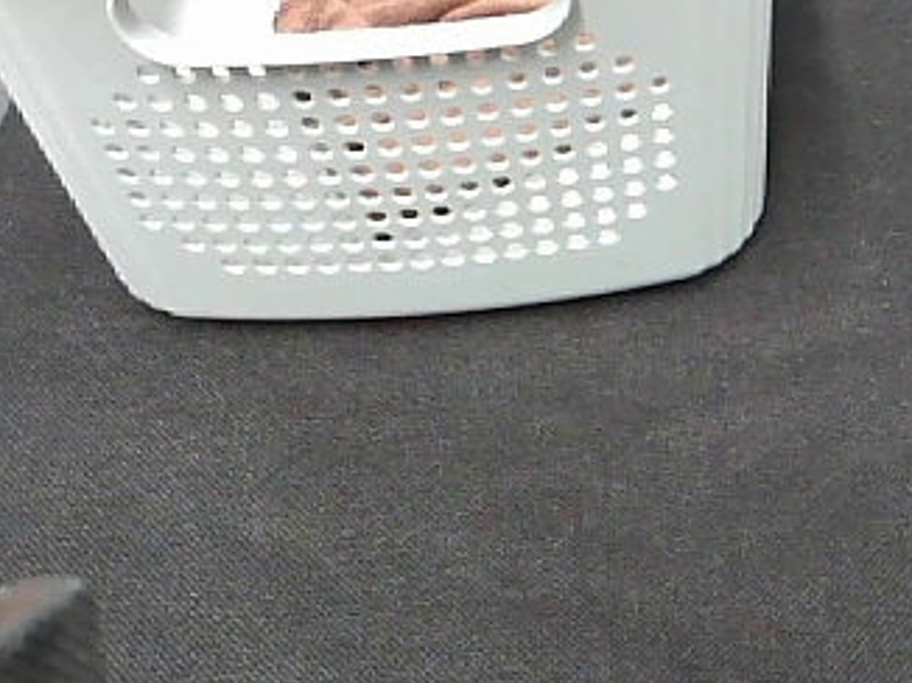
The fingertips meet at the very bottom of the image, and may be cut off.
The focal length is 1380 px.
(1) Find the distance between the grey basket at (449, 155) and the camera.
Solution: 41.9 centimetres
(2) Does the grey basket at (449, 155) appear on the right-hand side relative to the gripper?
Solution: No
